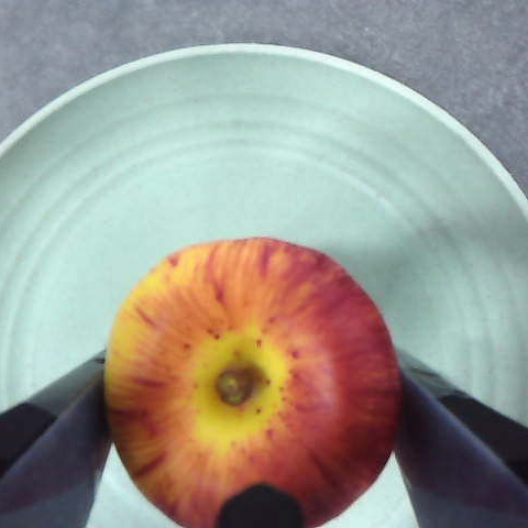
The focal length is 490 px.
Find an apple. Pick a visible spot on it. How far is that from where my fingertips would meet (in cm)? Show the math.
Where the fingertips would meet: pixel (252, 358), depth ≈ 13.4 cm
Apple: pixel (252, 367), depth ≈ 9.9 cm
Forward = object depth − fingertip depth = 9.9 − 13.4 = -3.5 cm
Right of the fingertips ≈ 0.0 cm
Down from the fingertips ≈ -0.5 cm
Total distance = √(forward² + right² + down²) = √((-3.5)² + 0.0² + (-0.5)²) = 3.5 cm
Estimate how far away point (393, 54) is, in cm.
17.7
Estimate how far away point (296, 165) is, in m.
0.170
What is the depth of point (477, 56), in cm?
17.4
